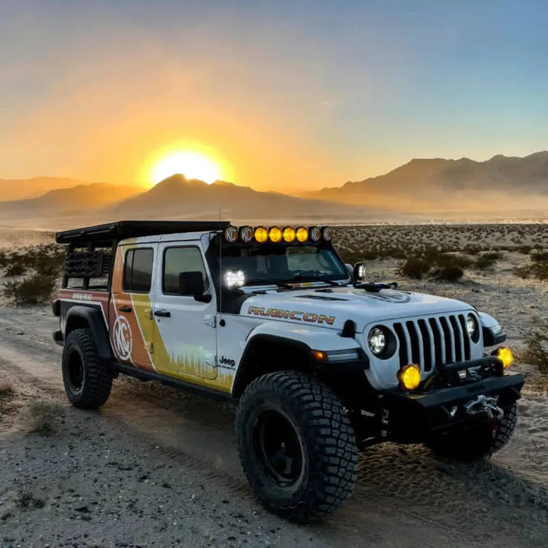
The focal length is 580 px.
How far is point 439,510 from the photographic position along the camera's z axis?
4.45 m

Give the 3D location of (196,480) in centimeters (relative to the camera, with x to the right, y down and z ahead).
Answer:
(-66, 174, 491)

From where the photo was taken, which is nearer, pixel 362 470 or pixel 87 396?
pixel 362 470

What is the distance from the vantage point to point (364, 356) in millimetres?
4051

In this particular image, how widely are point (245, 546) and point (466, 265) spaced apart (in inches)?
849

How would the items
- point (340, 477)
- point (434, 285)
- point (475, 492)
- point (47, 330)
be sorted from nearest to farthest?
point (340, 477), point (475, 492), point (47, 330), point (434, 285)

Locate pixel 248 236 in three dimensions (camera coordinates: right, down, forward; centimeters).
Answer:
(-23, -34, 528)

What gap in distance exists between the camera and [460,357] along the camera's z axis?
15.1 ft

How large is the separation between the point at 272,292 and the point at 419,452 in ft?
7.02

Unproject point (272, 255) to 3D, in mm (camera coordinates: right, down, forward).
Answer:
(-11, -180, 5688)

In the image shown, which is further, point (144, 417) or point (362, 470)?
point (144, 417)

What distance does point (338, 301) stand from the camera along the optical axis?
15.1ft

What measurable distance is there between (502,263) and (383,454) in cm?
2240

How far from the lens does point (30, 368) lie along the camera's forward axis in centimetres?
898

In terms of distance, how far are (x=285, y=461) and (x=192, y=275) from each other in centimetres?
169

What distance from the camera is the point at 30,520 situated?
4.19 m

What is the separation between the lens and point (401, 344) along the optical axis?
14.0 feet

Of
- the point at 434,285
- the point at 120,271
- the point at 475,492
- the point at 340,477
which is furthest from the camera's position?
the point at 434,285

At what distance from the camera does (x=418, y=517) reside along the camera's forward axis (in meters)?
4.33

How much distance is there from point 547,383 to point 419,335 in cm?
435

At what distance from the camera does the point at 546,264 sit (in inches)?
893

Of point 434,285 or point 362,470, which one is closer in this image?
point 362,470

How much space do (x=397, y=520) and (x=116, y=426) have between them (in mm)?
3325
